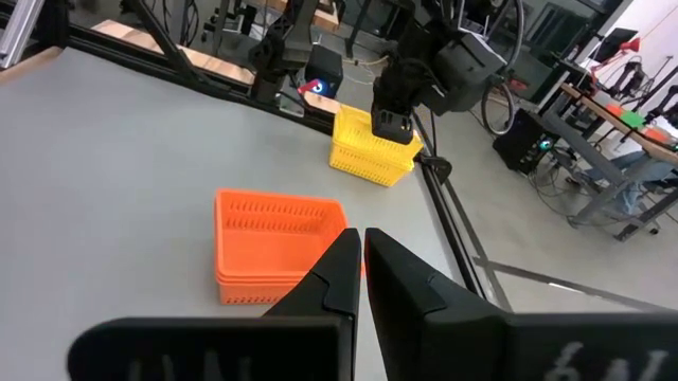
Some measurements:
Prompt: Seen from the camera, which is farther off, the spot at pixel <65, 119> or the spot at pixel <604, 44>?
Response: The spot at pixel <604, 44>

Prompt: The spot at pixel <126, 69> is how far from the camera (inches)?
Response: 24.4 inches

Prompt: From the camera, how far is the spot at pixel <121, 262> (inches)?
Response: 13.6 inches

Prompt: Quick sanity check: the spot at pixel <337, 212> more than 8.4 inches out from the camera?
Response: Yes

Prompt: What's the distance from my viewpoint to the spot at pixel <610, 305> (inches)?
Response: 88.0 inches

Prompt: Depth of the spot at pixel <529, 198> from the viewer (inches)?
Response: 119.7 inches

